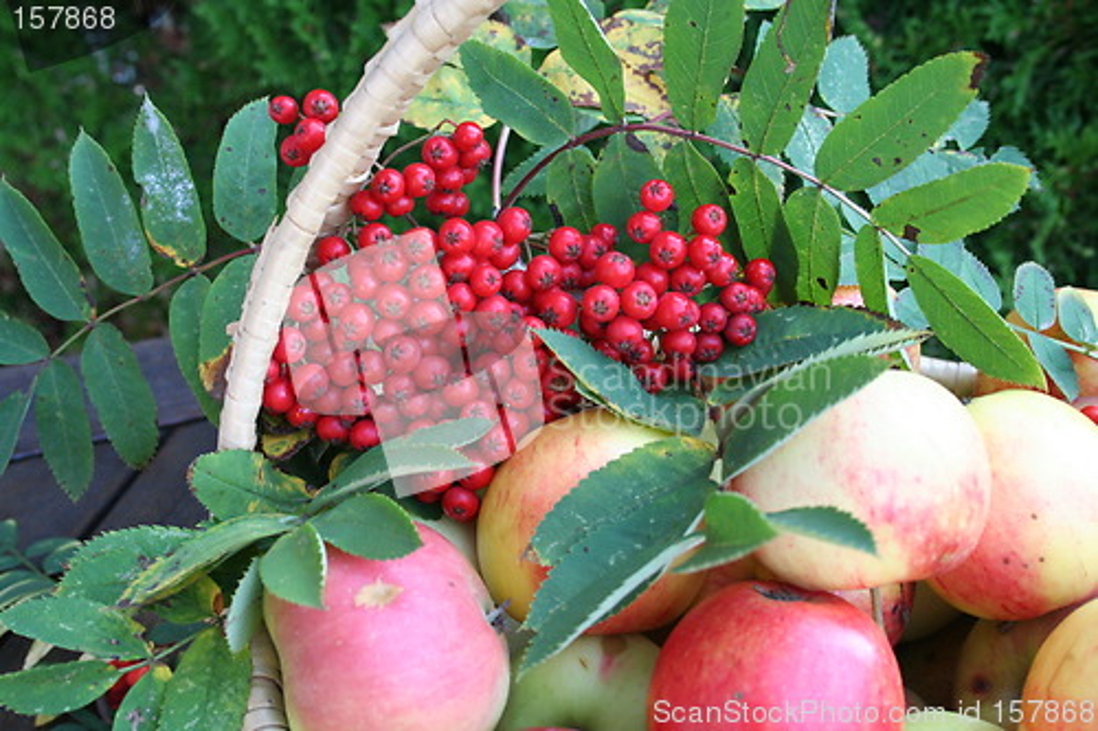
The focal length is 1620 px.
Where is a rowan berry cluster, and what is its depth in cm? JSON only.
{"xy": [304, 124], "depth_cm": 48.1}
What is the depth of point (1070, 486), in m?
0.467
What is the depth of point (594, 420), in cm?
47.5
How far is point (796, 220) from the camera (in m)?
0.483
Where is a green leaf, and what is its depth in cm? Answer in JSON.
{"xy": [620, 492], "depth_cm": 43.0}
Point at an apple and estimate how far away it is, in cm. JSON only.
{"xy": [879, 484], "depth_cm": 43.1}
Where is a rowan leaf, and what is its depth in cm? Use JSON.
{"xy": [167, 189], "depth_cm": 52.7}
